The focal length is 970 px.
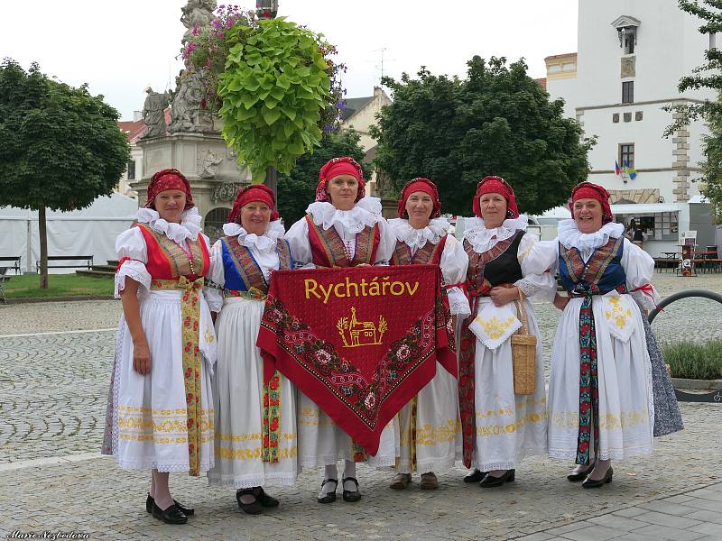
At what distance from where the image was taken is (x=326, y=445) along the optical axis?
239 inches

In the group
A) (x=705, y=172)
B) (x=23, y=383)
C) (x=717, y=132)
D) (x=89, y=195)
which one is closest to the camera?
(x=23, y=383)

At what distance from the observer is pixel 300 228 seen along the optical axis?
6.16m

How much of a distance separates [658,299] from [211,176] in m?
19.3

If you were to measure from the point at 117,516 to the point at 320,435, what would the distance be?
4.29ft

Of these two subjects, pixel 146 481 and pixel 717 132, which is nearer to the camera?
pixel 146 481

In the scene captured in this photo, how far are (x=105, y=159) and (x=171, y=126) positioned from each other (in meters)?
1.90

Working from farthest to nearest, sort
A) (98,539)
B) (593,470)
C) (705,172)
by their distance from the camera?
(705,172) → (593,470) → (98,539)

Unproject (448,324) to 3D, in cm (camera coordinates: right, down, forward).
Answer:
(58, 35, 638)

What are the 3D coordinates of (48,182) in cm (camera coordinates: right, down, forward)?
(-764, -215, 2364)

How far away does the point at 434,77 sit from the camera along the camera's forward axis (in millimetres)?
31000

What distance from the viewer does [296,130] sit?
20.3ft

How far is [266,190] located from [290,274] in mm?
579

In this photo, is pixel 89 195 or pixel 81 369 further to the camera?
pixel 89 195

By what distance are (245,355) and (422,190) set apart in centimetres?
170

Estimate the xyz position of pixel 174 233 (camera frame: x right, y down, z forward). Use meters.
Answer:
(-1.12, -0.22, 5.80)

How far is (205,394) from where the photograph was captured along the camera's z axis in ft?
18.8

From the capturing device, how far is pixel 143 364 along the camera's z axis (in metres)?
5.59

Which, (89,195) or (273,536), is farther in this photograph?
(89,195)

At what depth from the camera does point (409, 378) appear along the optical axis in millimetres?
6211

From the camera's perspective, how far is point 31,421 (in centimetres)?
886

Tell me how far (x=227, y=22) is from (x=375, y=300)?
2.19 m

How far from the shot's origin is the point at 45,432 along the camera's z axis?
27.4 ft
